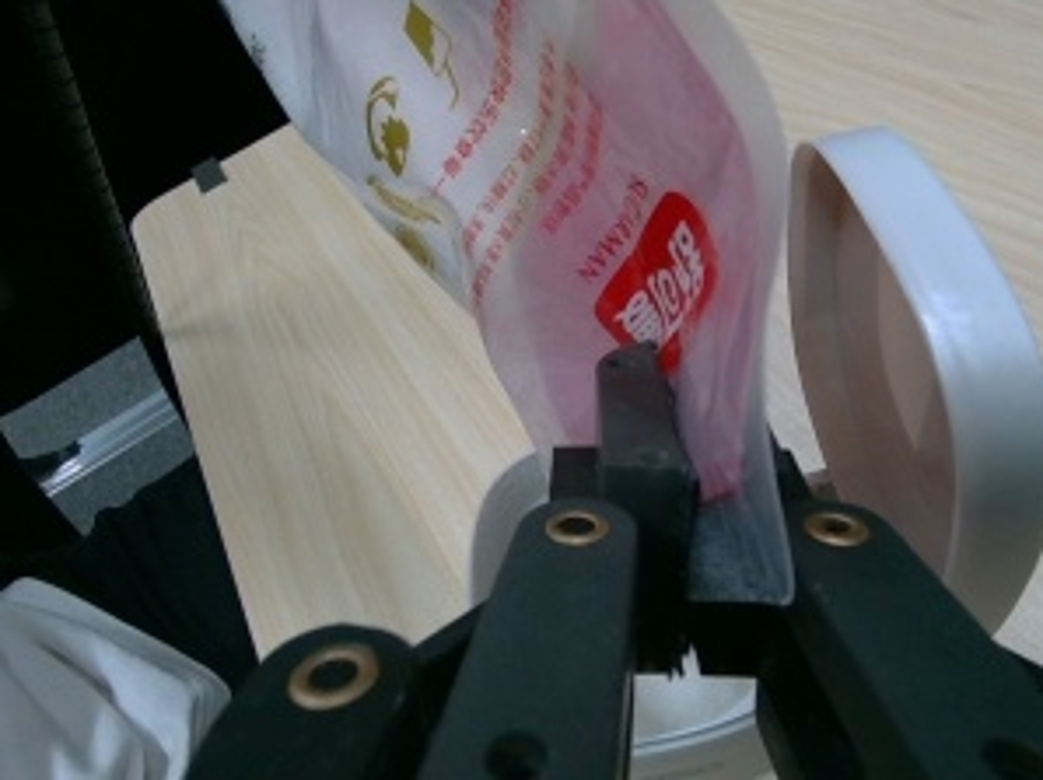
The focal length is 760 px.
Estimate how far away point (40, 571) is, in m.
0.437
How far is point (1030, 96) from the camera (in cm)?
37.8
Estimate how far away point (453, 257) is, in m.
0.152
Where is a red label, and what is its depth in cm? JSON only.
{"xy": [652, 299], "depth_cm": 10.4}
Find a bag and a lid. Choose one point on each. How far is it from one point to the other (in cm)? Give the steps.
Bag: pixel (519, 85), depth: about 11.2 cm
Lid: pixel (936, 306), depth: about 8.9 cm
Difference in the image plane: about 6.2 cm
Depth difference = 11.2 - 8.9 = 2.3 cm
Distance = sqrt(difference in the image plane^2 + depth difference^2) = sqrt(6.2^2 + 2.3^2) = 6.6 cm
